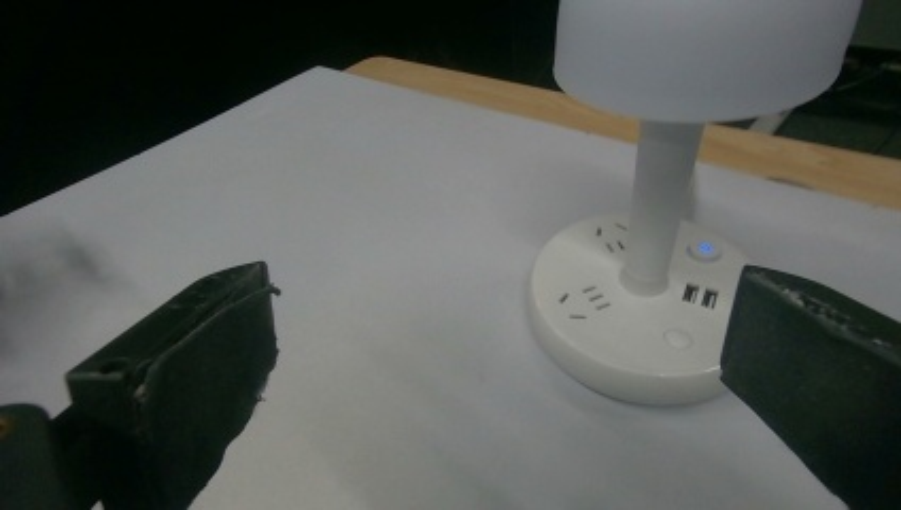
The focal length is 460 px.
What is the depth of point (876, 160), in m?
0.364
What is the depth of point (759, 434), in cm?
20.3
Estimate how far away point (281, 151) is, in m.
0.455
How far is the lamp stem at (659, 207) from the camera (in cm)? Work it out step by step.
Actual size ≈ 2.1 cm
Endpoints: (632, 204), (683, 210)
Size in pixels = √((683 - 632)² + (210 - 204)²) = 51 px
Distance = focal length · actual size / size in pixels = 460 · 2.1 / 51 = 18.9 cm
